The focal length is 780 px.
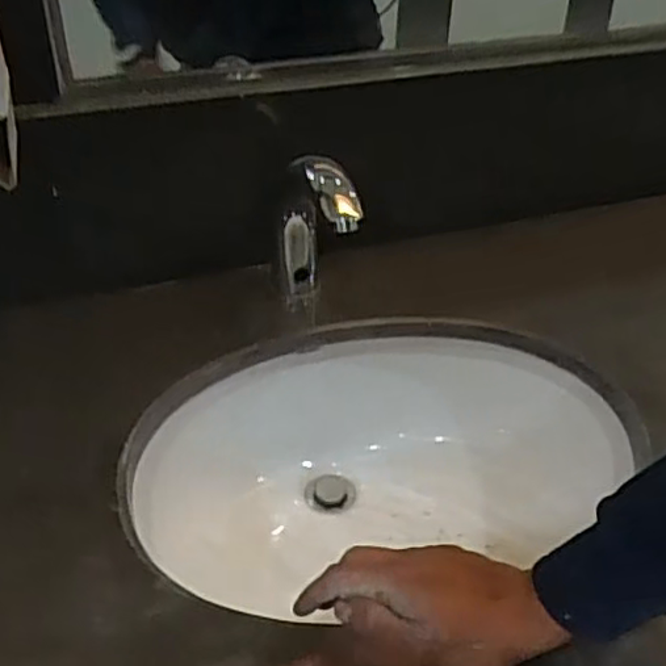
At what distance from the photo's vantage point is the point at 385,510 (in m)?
0.845

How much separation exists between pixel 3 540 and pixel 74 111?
0.381m

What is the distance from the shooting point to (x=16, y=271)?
0.769 meters

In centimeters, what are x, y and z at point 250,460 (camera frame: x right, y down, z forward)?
(-8.8, 13.5, 83.1)

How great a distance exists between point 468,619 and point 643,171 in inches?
33.84

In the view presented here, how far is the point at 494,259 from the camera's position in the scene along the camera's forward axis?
0.978 metres

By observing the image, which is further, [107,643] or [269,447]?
[269,447]

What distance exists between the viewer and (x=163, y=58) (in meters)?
1.456

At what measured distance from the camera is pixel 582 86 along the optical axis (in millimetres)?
934

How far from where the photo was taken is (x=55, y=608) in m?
0.518

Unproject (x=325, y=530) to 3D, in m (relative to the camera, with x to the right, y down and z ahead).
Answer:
(-0.008, 0.203, 0.806)

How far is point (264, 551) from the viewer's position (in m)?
0.806

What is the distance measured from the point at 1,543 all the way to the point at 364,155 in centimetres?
58.5

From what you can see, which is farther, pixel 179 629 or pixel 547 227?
pixel 547 227

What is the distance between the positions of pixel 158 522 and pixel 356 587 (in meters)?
0.288

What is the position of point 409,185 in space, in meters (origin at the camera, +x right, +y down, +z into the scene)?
(0.098, -0.189, 0.999)

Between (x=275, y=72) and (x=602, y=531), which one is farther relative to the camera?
(x=275, y=72)

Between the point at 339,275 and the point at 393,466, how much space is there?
234mm

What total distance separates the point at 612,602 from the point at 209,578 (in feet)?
1.369

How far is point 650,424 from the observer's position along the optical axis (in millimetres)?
677

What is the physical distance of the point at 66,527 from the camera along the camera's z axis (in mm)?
570

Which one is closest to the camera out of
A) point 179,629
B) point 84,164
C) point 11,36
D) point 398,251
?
point 179,629

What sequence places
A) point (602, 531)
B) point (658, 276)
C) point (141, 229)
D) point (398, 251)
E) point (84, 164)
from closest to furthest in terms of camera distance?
point (602, 531) < point (84, 164) < point (141, 229) < point (398, 251) < point (658, 276)
